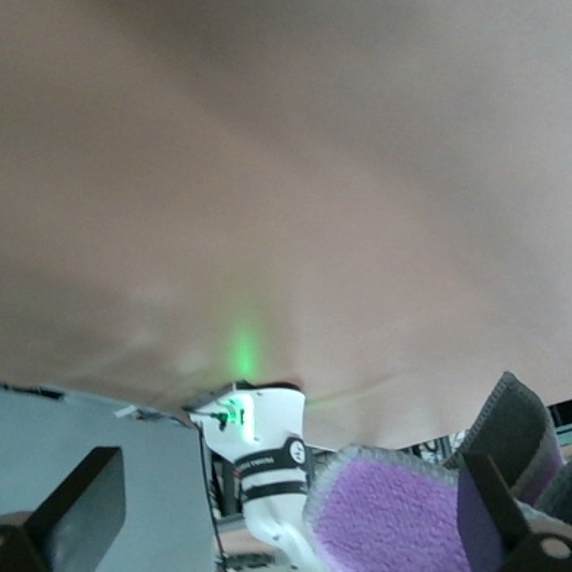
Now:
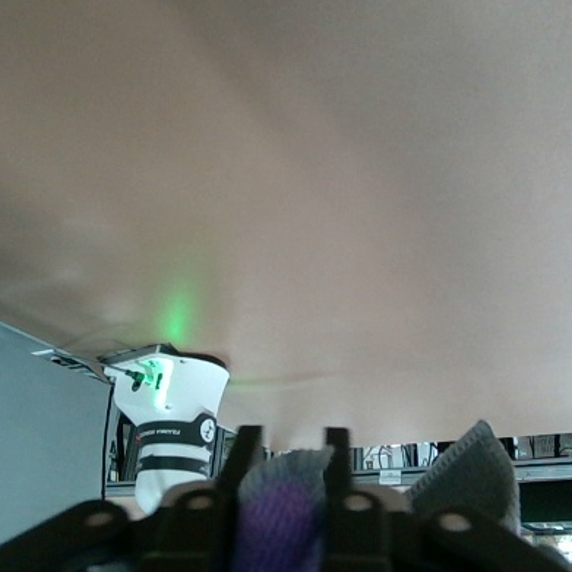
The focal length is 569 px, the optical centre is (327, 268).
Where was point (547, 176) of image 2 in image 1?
[555, 149]
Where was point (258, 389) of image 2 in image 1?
[335, 403]
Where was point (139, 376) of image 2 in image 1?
[224, 416]
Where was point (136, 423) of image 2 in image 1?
[231, 460]
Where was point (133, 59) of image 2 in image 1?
[160, 146]
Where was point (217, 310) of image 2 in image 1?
[280, 340]
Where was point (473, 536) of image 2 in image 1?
on the gripper
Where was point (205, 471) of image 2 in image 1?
[304, 491]
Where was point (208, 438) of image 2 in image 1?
[300, 459]
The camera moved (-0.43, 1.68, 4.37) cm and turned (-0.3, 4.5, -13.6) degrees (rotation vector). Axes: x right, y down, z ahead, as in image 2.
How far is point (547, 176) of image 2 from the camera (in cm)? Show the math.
Match in image 1: (555, 149)
Lens distortion: small
Corrected for the turn = (555, 149) rotated by (0.3, -4.5, 13.6) degrees = (526, 200)
Disparity in y = 200 - 176 = 24 px
Pixels from centre = 200 - 268 = -68 px
Depth = (focal length * move down - pixels from centre * move ahead) / disparity = (569 * 1.68 - (-68) * 4.37) / 24 = (955.92 - (-297.16)) / 24 = 1253.08 / 24 = 52.2 cm
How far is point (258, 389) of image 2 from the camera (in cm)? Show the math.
Match in image 1: (335, 403)
Lens distortion: small
Corrected for the turn = (335, 403) rotated by (0.3, -4.5, 13.6) degrees = (259, 393)
Disparity in y = 393 - 389 = 4 px, too small to triangulate
Depth: about 110.7 cm
